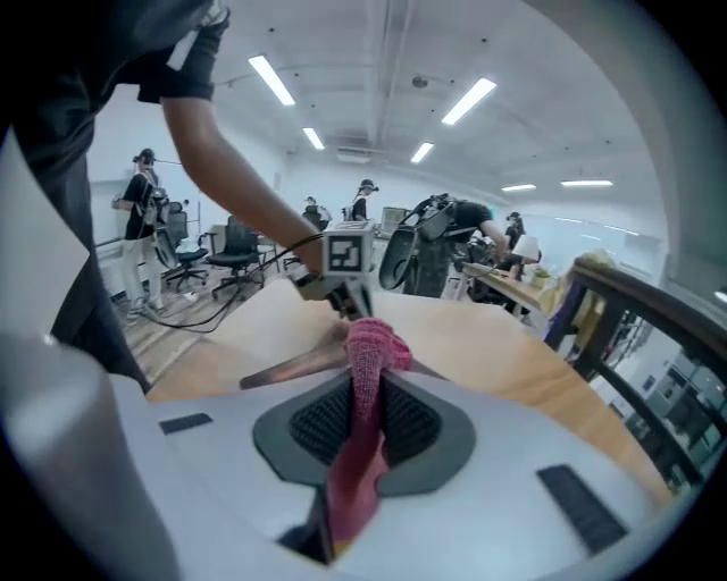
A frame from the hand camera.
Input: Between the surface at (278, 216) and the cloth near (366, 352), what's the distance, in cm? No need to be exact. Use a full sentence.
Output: In the real scene, the surface at (278, 216) and the cloth near (366, 352) are separated by 25 cm, point to point.
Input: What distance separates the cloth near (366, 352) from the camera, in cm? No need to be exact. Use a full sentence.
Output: The distance between the camera and the cloth near (366, 352) comes out to 10 cm.
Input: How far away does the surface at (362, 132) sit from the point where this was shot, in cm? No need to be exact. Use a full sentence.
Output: Seen from the camera, the surface at (362, 132) lies at a depth of 384 cm.
